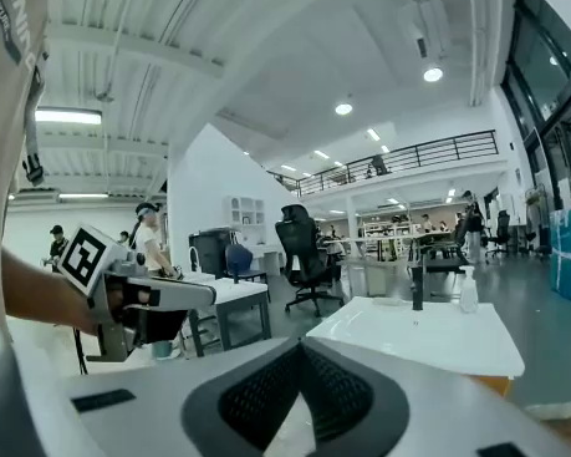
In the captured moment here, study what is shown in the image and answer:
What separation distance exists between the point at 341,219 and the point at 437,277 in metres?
5.855

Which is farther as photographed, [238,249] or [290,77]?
[290,77]

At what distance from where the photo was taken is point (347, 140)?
780.3 centimetres

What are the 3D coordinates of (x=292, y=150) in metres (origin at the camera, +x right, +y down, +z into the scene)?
(0.325, -3.828, 8.886)

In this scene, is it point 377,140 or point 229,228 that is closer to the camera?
point 229,228

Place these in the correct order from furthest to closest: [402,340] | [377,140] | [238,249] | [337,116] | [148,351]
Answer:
[377,140]
[337,116]
[238,249]
[148,351]
[402,340]

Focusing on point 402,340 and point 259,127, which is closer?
point 402,340

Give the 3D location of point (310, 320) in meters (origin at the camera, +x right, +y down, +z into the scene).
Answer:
(0.238, 0.912, 1.715)

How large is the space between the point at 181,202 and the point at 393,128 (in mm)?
7583

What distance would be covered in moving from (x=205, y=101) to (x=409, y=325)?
2.513m

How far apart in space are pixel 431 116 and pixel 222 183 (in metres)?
6.956

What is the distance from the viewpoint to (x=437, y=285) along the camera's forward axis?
2.163 metres

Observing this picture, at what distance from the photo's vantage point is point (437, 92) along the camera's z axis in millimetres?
4316

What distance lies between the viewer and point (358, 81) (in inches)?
195.92

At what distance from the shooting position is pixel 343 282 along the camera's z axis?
122.07 inches

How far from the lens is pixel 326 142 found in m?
8.219

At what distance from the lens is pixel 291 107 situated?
6.413 m

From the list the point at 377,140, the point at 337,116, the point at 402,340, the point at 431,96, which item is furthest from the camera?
the point at 377,140

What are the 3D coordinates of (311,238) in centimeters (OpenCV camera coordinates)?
(25.2, 9.5, 179.8)

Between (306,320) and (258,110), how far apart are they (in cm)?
726.7

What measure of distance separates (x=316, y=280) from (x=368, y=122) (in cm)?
734.5

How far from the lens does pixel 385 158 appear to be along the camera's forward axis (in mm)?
6157

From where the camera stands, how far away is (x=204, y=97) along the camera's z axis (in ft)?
5.879
